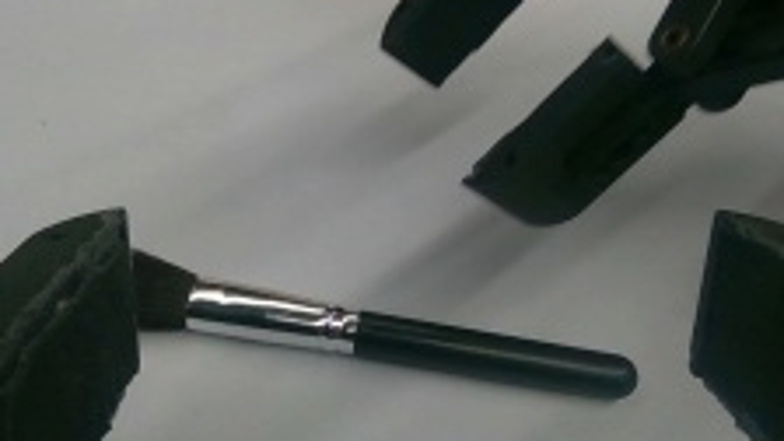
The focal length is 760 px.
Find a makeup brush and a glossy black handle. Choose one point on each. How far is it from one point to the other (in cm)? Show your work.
Makeup brush: pixel (194, 302), depth: about 20.9 cm
Glossy black handle: pixel (404, 341), depth: about 20.3 cm
Offset across the image: about 5.8 cm
Depth offset = 20.9 - 20.3 = 0.6 cm
Straight-line distance = sqrt(offset across the image^2 + depth offset^2) = sqrt(5.8^2 + 0.6^2) = 5.8 cm
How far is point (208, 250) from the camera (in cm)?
23.1
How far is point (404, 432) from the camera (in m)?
0.194
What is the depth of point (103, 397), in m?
0.085
